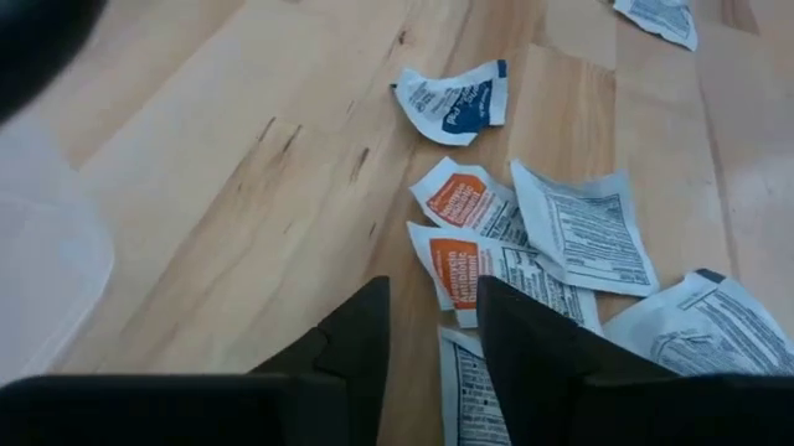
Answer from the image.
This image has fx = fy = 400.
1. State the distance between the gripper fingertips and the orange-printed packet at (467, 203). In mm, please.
40 millimeters
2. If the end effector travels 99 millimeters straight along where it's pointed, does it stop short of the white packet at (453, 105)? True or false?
False
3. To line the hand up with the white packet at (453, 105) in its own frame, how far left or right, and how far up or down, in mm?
11 millimeters to the right, 46 millimeters up
